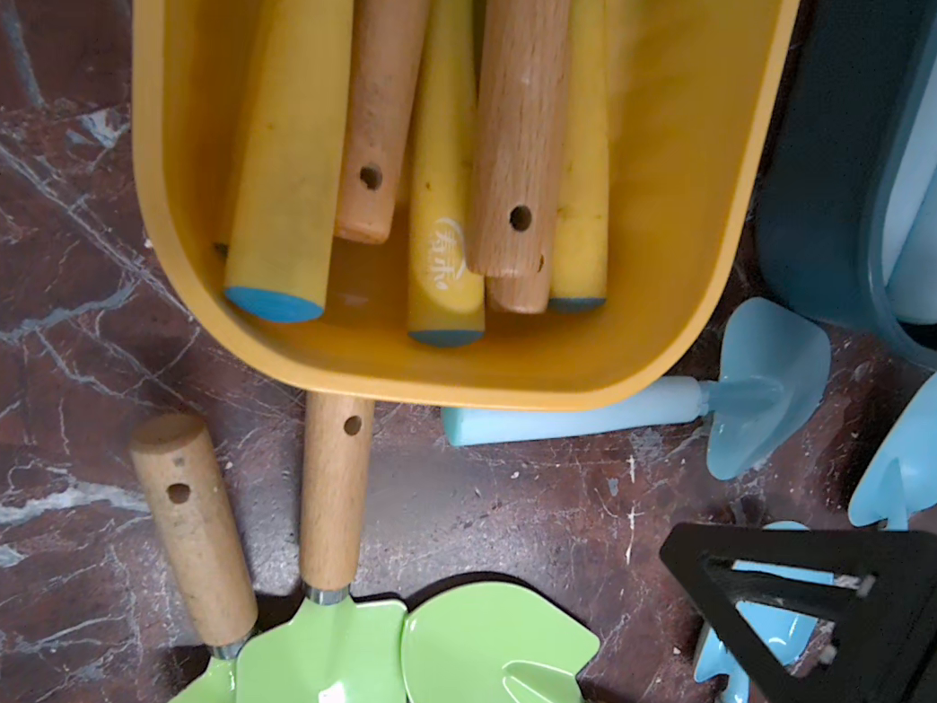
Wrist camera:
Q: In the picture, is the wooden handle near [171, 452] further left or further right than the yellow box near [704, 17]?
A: Left.
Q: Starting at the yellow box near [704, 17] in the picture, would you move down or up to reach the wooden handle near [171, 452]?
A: Down.
